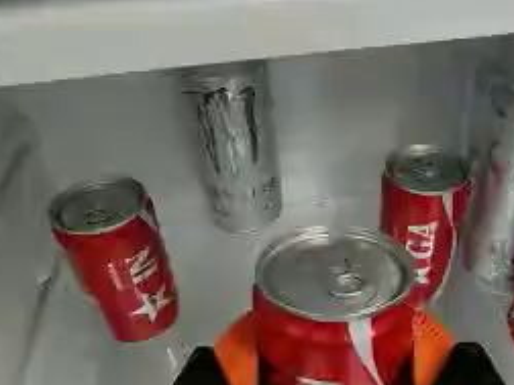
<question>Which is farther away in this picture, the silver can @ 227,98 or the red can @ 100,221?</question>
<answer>the silver can</answer>
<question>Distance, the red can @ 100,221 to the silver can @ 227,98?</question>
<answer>0.119 m</answer>
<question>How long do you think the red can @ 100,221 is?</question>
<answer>0.106 m</answer>
